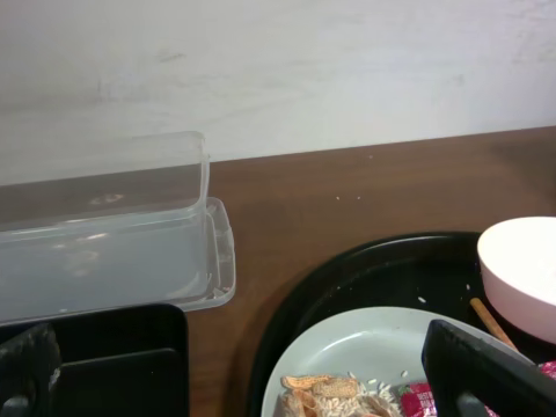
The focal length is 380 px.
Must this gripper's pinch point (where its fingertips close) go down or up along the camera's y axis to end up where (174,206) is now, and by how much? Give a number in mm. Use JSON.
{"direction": "up", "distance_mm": 36}

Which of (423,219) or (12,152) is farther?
(12,152)

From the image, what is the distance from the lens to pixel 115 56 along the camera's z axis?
0.52 metres

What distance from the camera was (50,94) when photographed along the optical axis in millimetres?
523

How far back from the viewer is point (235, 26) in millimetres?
530

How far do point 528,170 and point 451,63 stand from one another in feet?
0.66

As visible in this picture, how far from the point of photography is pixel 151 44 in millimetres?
520

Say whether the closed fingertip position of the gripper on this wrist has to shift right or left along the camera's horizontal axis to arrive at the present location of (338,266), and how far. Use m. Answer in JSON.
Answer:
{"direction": "right", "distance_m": 0.065}

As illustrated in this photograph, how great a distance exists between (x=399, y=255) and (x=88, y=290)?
292mm

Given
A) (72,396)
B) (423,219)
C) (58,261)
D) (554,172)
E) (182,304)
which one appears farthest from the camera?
(554,172)

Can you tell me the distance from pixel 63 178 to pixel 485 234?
0.57m

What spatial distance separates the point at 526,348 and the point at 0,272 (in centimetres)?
41.0

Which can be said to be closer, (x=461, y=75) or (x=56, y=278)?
(x=56, y=278)

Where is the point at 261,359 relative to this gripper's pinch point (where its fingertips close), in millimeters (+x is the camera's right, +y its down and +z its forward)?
(-3, 75, 177)

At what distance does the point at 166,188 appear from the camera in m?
0.54

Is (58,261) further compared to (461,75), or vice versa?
(461,75)

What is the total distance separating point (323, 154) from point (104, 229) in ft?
1.40

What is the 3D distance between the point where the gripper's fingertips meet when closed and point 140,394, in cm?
21.5

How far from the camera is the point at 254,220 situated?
46.2cm

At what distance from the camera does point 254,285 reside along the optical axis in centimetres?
36.3

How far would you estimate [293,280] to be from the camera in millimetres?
367

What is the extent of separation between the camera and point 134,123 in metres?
0.57

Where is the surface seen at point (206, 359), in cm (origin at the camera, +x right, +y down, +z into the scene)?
(-5.6, 11.8, 29.0)

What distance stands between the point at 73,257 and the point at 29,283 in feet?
0.17

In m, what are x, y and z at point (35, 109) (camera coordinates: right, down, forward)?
(-0.362, -0.148, 0.529)

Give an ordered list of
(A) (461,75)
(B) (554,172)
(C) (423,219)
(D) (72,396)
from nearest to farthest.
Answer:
(D) (72,396) → (C) (423,219) → (B) (554,172) → (A) (461,75)

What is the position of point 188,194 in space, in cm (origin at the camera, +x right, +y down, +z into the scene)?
(-12.7, -2.0, 52.1)
